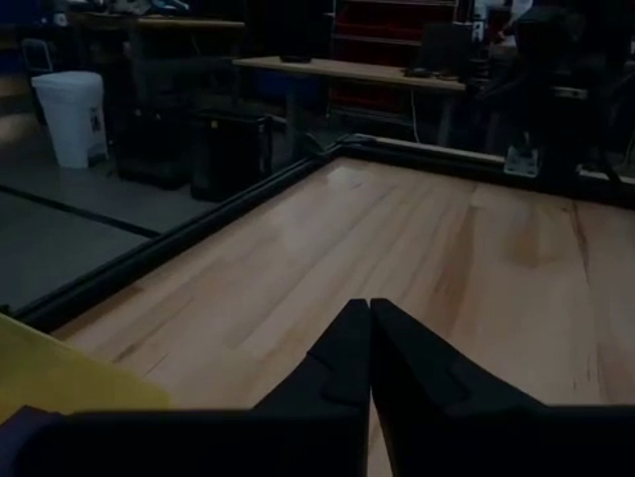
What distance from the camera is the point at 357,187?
2.114ft

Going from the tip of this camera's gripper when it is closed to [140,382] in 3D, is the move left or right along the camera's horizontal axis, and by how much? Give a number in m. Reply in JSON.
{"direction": "left", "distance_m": 0.101}

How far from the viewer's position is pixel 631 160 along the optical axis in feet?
11.124

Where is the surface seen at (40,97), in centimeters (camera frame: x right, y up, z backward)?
(-188.1, 95.7, -295.6)

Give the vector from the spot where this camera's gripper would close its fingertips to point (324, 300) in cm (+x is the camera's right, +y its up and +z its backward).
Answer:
(-0.7, -3.5, -27.3)

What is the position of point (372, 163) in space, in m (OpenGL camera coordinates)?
(0.098, 0.132, -0.760)

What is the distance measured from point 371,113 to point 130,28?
1980 millimetres

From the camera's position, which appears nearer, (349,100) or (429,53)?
(429,53)

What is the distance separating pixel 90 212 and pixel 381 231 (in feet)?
7.871

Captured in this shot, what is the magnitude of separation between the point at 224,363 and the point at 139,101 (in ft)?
9.891

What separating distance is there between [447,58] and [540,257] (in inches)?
104.35

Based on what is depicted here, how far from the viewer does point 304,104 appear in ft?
12.384

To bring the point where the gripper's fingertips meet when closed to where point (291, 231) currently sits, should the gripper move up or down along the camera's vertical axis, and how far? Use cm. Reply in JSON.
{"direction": "up", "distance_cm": 2.8}

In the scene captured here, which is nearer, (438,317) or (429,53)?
(438,317)

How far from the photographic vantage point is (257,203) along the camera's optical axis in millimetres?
567

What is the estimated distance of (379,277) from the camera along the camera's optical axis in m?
0.420

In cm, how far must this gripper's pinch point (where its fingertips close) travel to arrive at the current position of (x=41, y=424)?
21.7

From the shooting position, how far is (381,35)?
11.960ft

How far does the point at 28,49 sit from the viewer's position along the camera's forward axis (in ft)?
11.289

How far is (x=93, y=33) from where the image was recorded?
3403mm

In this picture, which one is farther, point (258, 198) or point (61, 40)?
point (61, 40)

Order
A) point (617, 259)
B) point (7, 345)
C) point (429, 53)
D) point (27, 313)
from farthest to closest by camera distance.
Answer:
point (429, 53), point (617, 259), point (27, 313), point (7, 345)

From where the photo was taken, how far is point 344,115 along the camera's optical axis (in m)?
3.833

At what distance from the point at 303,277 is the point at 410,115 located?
308.8cm

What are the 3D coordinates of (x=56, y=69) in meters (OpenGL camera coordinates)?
(-2.051, 1.325, -3.417)

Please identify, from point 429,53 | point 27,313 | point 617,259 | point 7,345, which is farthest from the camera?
point 429,53

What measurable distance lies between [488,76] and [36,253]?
7.096 ft
